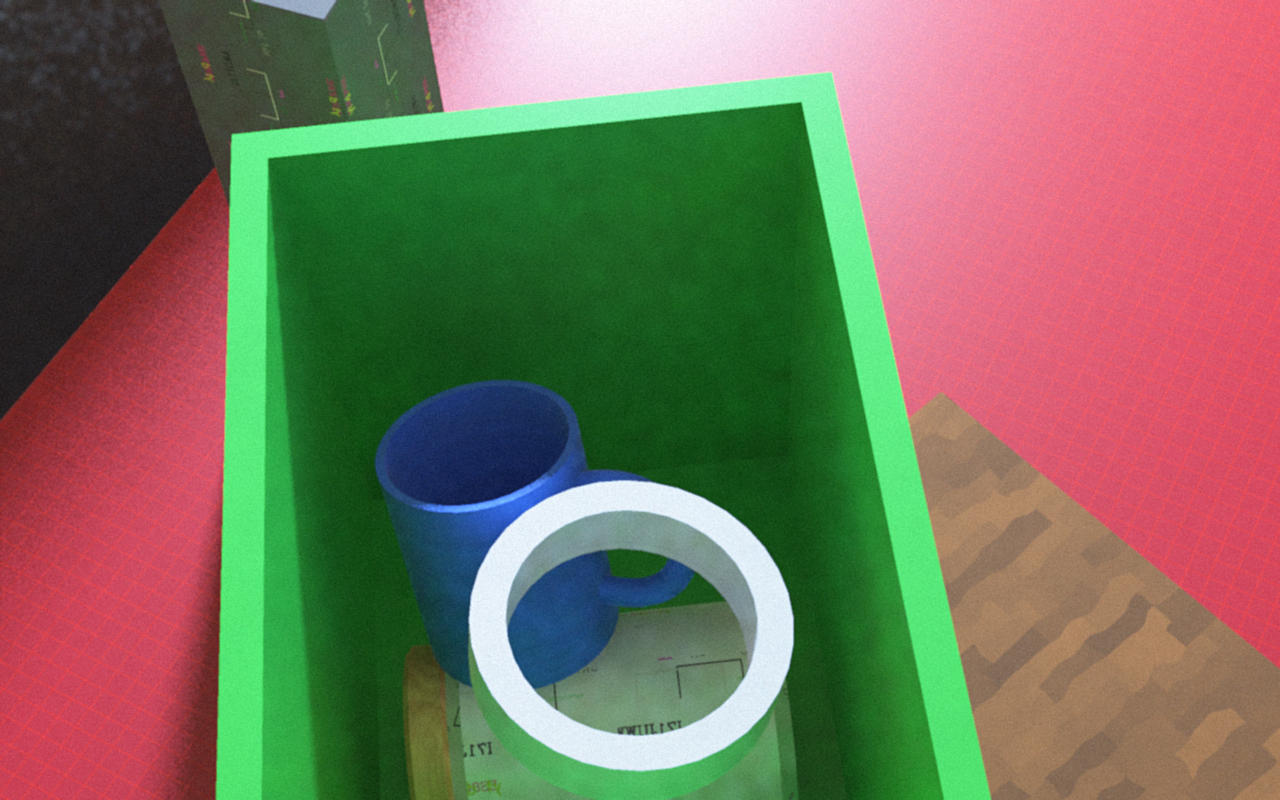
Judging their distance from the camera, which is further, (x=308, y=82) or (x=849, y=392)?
(x=308, y=82)

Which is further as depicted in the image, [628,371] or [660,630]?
[628,371]

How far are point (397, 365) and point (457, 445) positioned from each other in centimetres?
7.6

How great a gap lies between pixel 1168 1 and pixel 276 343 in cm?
54.6

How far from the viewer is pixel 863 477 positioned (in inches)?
22.80

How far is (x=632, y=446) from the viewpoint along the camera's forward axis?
31.16 inches

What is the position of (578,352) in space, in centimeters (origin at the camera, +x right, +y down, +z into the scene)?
(-2.4, -1.8, 73.3)

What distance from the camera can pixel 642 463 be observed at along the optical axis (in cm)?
80.3

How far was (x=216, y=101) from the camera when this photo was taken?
2.481 feet

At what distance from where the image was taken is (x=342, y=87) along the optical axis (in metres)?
0.720

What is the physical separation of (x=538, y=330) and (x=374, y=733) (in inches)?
6.59

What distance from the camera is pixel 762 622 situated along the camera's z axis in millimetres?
575

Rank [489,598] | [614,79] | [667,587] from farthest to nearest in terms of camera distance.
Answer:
[614,79] > [667,587] > [489,598]

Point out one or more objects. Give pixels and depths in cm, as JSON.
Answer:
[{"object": "mug", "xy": [453, 543], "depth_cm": 61.0}]

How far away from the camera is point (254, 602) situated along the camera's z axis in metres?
0.533

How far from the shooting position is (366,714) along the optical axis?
2.352ft

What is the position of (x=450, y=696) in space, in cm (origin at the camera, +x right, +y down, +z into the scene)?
(-6.5, 10.2, 66.0)

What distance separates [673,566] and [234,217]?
0.182 metres
